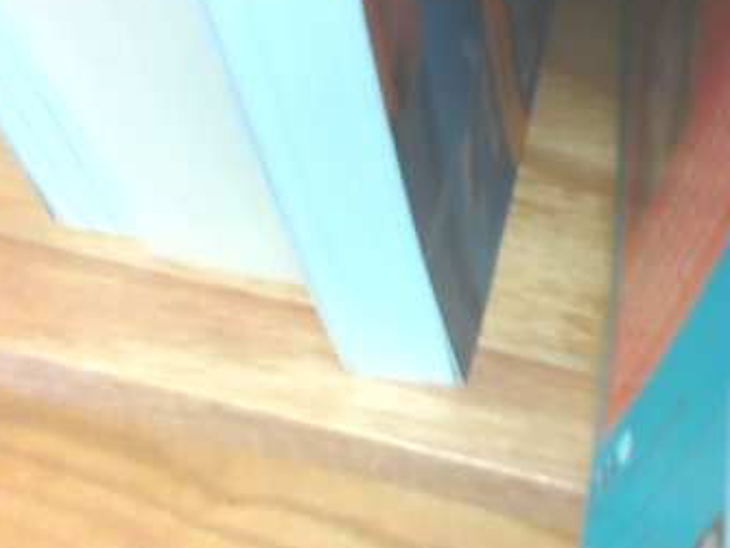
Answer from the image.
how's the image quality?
bright and pretty blurry
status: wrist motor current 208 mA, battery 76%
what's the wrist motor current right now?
the wrist motor current is 208 mA.
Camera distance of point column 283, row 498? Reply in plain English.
The distance from the camera to point column 283, row 498 is 55.2 cm.
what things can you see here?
some upright book-like items with pale edges, and a glossy red and teal item, on a wooden surface.
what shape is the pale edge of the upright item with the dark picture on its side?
it's a long, straight-sided strip, like a narrow rectangle.
